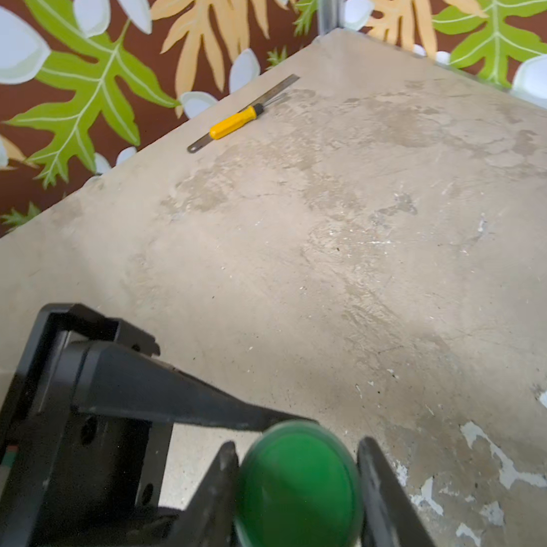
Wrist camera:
how much distance between gripper fingers and the green lid at column 300, row 496

Looks like 0.012 m.

